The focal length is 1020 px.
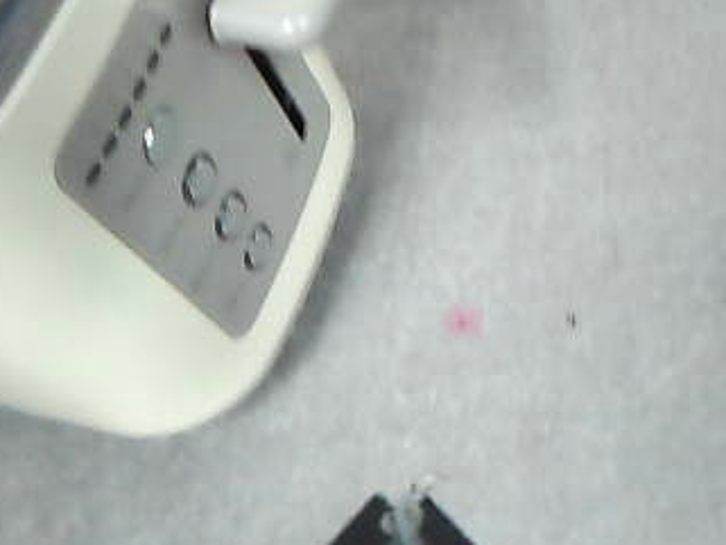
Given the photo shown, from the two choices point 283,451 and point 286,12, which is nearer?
point 286,12

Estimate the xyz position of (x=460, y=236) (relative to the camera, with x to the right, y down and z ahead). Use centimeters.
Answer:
(3.4, -1.3, 35.9)

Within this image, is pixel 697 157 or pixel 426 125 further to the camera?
pixel 426 125

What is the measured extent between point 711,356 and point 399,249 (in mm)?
113

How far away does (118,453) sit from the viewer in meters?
0.362

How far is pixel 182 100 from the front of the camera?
0.828 ft

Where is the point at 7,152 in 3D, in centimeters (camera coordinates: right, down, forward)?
(-7.1, -2.4, 21.0)

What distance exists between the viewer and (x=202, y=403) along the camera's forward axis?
1.043ft

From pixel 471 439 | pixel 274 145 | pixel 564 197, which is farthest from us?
pixel 564 197

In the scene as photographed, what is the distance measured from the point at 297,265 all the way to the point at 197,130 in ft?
0.261

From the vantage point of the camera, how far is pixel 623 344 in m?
0.327

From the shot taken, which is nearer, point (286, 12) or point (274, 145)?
point (286, 12)

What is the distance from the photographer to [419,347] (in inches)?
13.63

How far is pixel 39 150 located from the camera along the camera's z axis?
0.708ft

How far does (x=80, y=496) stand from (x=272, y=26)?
0.637ft

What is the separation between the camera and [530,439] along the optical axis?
0.323 meters

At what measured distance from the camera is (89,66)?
222 millimetres

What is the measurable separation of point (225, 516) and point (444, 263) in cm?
11.4

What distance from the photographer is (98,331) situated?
0.261m

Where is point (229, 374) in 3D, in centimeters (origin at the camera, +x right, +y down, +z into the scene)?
(-4.1, 3.2, 31.6)

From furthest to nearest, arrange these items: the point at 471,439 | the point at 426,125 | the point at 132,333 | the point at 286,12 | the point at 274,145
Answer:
the point at 426,125
the point at 471,439
the point at 274,145
the point at 132,333
the point at 286,12

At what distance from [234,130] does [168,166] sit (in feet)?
0.093

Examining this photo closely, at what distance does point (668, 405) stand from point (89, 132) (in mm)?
193
